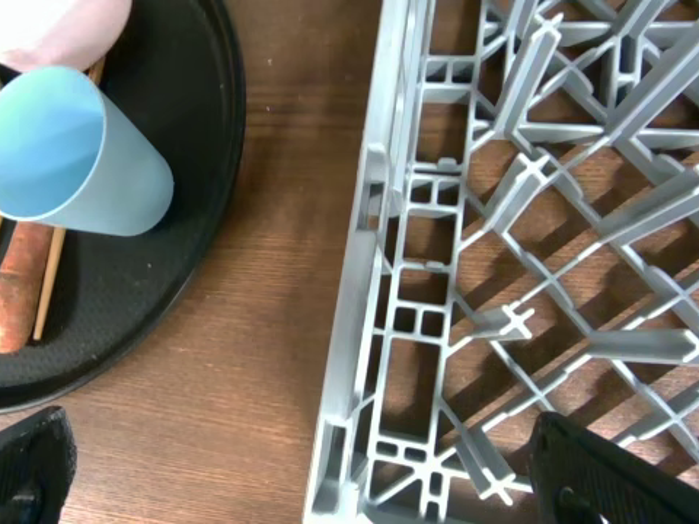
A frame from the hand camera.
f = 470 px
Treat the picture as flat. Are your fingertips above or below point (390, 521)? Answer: above
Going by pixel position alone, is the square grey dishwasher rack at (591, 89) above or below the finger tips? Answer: above
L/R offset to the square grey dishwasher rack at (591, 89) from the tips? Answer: right: 144 mm
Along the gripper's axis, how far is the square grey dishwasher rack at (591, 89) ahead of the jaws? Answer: around 172 mm
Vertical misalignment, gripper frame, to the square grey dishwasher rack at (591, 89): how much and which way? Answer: up: 53 mm
